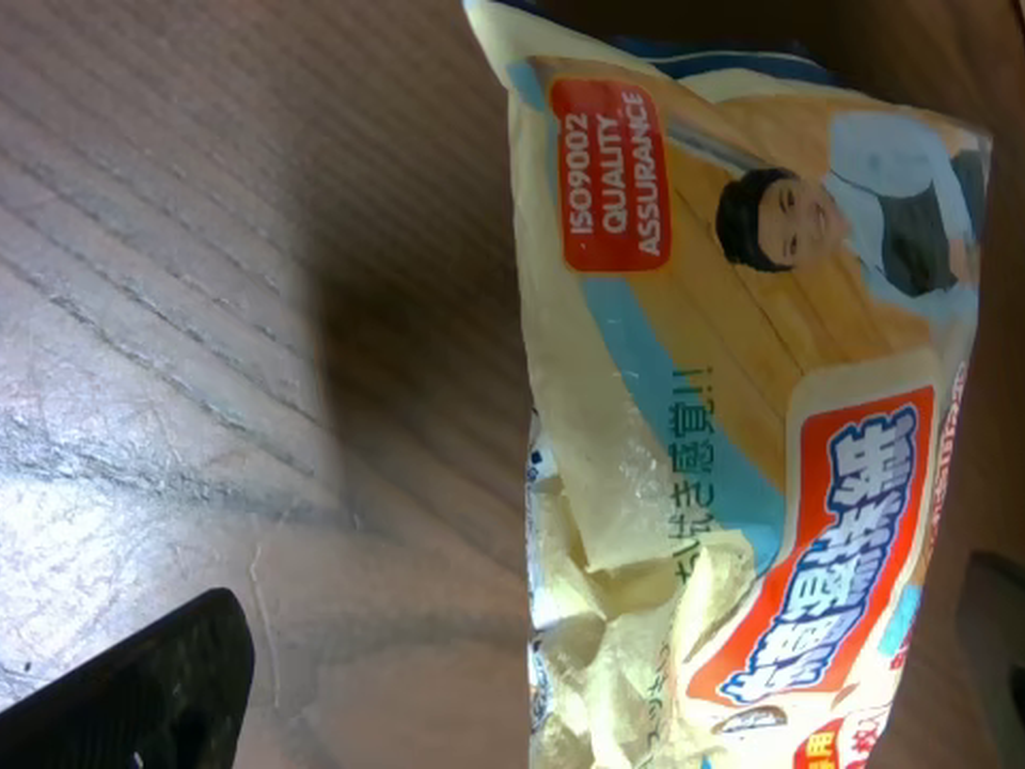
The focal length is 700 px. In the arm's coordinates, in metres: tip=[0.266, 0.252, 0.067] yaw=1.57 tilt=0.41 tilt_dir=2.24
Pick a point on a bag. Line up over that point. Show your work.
Bag: at (750, 203)
Spot straight below the gripper: (480, 474)
Offset right in the picture ~ 0.034 m
Offset up in the picture ~ 0.060 m
Picture right, in the arm's axes = (cos(yaw), sin(yaw)) = (cos(1.57), sin(1.57)) = (0.001, 1.000)
Picture up, in the arm's axes = (-sin(yaw), cos(yaw)) = (-1.000, 0.001)
Move = offset right * picture right + offset up * picture up = 0.034 * (0.001, 1.000) + 0.060 * (-1.000, 0.001) = (-0.060, 0.034) m
Target = tip + move = (0.266, 0.252) + (-0.060, 0.034) = (0.206, 0.286) m
Distance to move = sqrt((-0.060)**2 + 0.034**2) = 0.069 m
Lined up before moving (within 0.02 m)? 0.069 >= 0.02, so no
